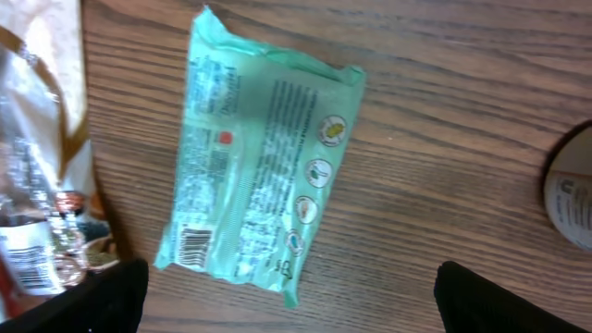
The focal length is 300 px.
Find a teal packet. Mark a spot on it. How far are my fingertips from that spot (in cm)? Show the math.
Where the fingertips would meet: pixel (292, 275), depth ~ 9.5 cm
Teal packet: pixel (254, 166), depth ~ 14.3 cm
Forward = object depth - fingertip depth = 14.3 - 9.5 = 4.8 cm
Right of the fingertips ~ -1.8 cm
Down from the fingertips ~ -3.4 cm
Total distance = sqrt(forward**2 + right**2 + down**2) = sqrt(4.8**2 + (-1.8)**2 + (-3.4)**2) = 6.2 cm
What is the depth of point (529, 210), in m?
0.149
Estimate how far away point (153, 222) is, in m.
0.167
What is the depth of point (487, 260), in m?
0.157
